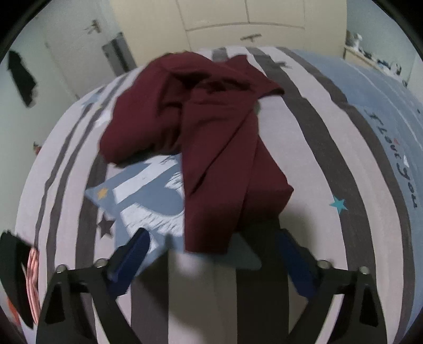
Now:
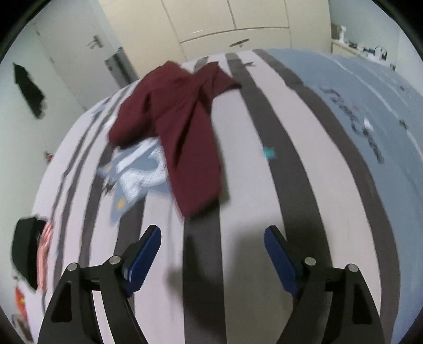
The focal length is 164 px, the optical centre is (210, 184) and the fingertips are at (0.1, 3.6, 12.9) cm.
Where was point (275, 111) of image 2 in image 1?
[333, 137]
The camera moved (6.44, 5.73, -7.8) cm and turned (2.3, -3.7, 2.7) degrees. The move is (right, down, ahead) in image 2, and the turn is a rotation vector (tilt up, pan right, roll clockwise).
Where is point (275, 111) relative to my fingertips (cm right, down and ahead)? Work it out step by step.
In image 1: (333, 137)
Lens distortion: too large to triangulate
Estimated depth ≈ 23.7 cm
Right of the camera ≈ 10.6 cm
Down from the camera ≈ -11.9 cm
From the fingertips = (right, down, depth) - fingertips = (10.6, -11.9, 23.7) - (0.1, 3.6, 12.9) = (10.5, -15.5, 10.8) cm
Between the fingers? no
